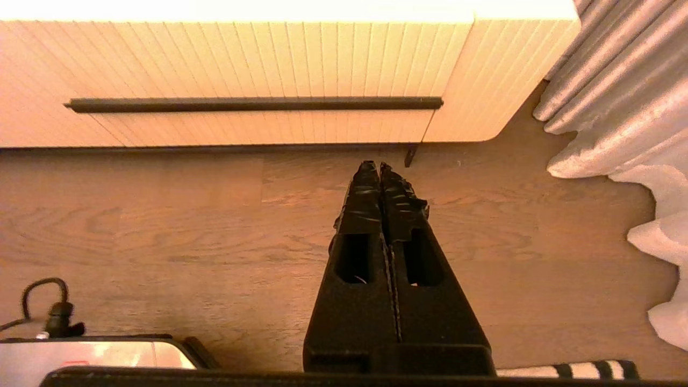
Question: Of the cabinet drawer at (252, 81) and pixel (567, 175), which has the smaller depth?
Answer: The cabinet drawer at (252, 81) is nearer.

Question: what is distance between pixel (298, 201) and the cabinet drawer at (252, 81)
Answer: About 32.6 cm, straight-line.

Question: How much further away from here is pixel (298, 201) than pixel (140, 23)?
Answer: My estimate is 37.0 cm.

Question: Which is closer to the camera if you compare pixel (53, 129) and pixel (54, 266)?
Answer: Pixel (53, 129), it seems.

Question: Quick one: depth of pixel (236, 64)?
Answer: Close to 48.6 cm.

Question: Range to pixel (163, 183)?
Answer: About 80.0 cm.

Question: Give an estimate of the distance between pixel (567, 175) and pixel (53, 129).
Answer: It comes to 105.9 cm.

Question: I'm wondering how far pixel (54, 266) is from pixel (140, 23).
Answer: Around 60.0 cm.

